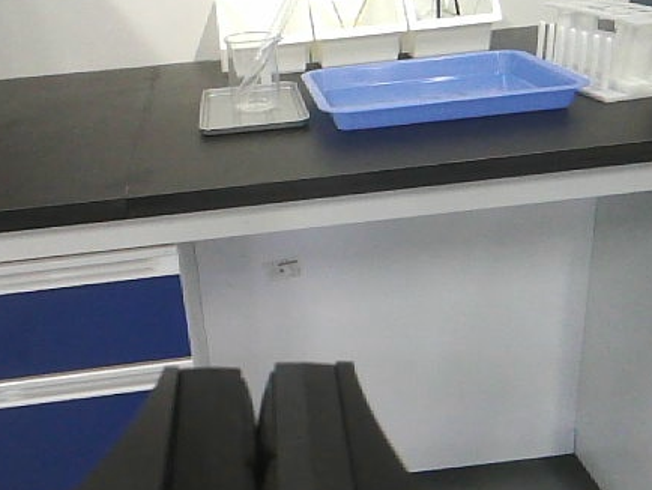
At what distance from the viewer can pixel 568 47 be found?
3.413ft

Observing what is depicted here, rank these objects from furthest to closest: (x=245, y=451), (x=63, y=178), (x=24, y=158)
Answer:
1. (x=24, y=158)
2. (x=63, y=178)
3. (x=245, y=451)

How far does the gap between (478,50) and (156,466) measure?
128.3 cm

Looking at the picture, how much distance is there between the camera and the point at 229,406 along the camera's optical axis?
0.335ft

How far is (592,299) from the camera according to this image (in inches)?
51.30

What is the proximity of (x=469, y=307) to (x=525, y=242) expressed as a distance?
5.63 inches

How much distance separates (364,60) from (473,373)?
58.4 cm

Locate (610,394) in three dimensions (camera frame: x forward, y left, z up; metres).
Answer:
(1.290, -0.470, -0.249)

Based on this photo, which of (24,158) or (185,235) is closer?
(185,235)

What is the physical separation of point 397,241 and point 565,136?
0.430 metres

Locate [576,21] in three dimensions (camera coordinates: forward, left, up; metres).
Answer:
(1.040, -0.337, 0.304)

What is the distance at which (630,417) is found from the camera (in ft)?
4.067

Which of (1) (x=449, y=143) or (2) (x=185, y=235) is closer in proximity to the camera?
(2) (x=185, y=235)

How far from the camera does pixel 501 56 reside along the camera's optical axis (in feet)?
3.671

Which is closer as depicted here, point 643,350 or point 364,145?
point 364,145

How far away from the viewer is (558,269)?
1.295 metres

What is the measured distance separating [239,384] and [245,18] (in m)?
1.378

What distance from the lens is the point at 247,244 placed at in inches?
46.70

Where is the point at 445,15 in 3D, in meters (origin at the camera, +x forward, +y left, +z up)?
(1.345, -0.212, 0.411)

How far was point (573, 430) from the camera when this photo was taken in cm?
144.4

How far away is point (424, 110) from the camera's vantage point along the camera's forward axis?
2.932ft

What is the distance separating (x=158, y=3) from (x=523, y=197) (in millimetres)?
861

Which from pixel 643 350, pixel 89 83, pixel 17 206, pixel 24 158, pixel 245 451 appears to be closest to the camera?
pixel 245 451
